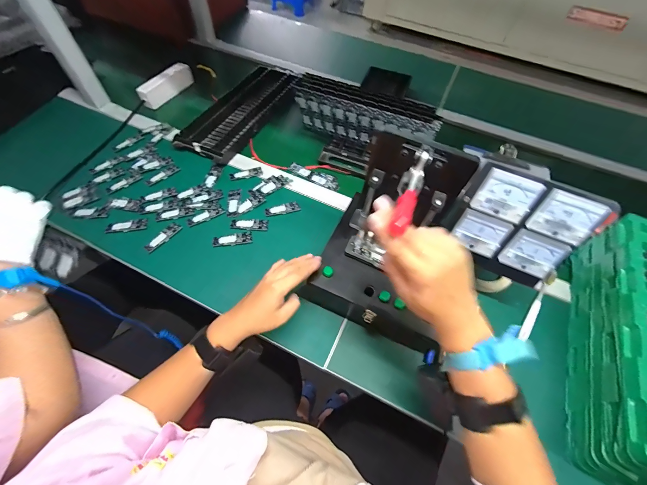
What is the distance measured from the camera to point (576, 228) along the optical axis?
0.359m

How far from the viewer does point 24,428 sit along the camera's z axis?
0.319 meters

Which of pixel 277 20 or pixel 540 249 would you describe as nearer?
pixel 540 249

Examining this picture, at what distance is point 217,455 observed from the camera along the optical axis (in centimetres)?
26.4

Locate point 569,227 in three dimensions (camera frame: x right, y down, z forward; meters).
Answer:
(0.315, -0.019, 0.360)

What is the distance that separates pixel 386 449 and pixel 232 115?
0.846 metres

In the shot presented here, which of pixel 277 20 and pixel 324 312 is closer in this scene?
pixel 324 312

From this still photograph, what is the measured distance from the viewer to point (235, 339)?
0.383 meters

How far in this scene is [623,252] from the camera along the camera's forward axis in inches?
18.66

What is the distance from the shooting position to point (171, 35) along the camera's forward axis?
1262mm

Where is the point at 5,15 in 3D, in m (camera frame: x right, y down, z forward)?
(-0.992, -0.708, 0.872)

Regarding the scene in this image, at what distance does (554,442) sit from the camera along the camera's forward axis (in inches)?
17.03

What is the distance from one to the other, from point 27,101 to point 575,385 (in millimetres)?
1629

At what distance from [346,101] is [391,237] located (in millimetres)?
412

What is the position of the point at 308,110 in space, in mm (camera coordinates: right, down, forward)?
(-35, -301, 638)

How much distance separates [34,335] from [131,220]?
25.9 cm

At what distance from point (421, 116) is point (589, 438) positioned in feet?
1.874

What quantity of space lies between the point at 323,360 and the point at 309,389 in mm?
632

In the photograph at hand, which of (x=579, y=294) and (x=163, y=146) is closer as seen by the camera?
(x=579, y=294)

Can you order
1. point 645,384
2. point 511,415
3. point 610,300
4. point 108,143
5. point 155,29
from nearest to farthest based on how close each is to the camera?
1. point 511,415
2. point 645,384
3. point 610,300
4. point 108,143
5. point 155,29

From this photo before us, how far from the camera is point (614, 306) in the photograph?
17.07 inches

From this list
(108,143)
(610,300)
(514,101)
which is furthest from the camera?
(514,101)

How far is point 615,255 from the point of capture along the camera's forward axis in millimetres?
485
